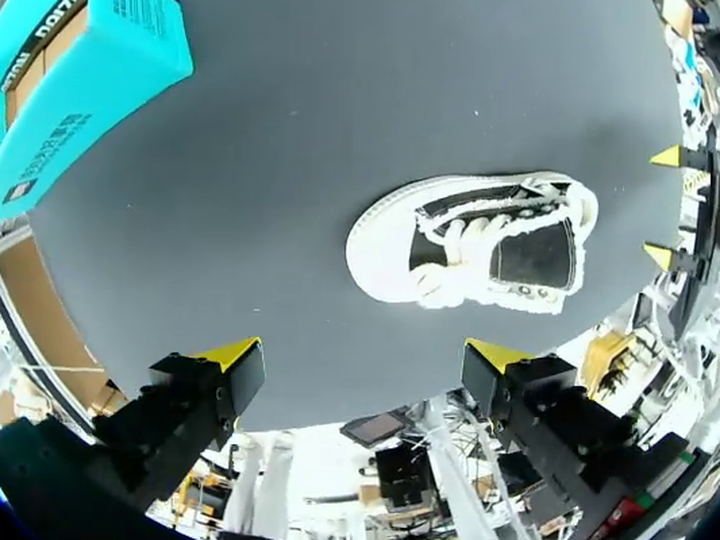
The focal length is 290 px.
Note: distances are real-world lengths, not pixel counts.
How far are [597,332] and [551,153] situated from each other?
6.952 feet

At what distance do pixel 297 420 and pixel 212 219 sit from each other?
0.311 m

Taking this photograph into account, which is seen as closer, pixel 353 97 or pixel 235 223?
pixel 353 97

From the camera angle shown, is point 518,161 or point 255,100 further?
point 518,161

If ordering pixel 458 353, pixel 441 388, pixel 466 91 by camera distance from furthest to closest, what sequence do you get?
pixel 441 388 > pixel 458 353 > pixel 466 91

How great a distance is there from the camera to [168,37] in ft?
0.448

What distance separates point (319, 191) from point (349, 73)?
0.352ft

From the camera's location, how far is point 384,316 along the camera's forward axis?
30.6cm

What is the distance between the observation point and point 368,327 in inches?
12.22

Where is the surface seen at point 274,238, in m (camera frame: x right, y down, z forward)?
(-0.079, -0.029, 0.256)

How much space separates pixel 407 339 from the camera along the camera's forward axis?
32.4cm

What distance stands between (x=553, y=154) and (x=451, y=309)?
0.211 metres

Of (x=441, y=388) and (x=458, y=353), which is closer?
(x=458, y=353)

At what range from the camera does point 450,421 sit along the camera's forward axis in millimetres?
1198

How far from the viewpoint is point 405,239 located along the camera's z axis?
216 millimetres

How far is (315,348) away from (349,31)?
1.069ft

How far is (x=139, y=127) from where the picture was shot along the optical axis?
0.628 feet

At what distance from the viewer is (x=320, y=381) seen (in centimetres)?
34.4

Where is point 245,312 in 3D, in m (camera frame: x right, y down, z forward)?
(-0.123, 0.048, 0.289)

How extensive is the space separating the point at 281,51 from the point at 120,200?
225 millimetres

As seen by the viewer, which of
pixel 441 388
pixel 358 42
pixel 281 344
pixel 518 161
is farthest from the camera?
pixel 441 388

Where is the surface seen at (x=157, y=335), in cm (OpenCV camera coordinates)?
(-26.2, 9.2, 29.7)

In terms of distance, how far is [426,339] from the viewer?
1.073 ft
